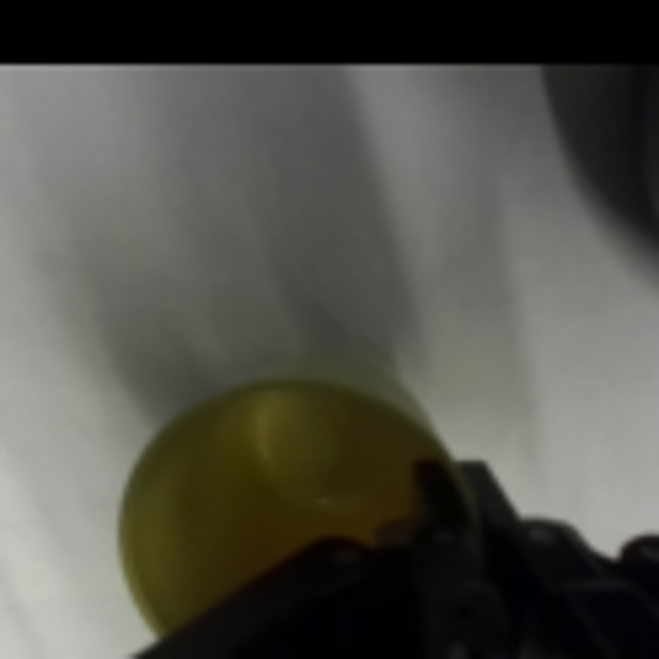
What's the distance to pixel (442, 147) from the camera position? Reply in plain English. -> About 0.20 m.
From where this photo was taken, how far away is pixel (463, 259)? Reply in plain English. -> Pixel (463, 259) sits about 0.21 m away.
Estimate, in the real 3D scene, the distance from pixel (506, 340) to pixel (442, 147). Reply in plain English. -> They're about 0.06 m apart.
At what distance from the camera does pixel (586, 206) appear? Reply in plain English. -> 0.21 m from the camera.
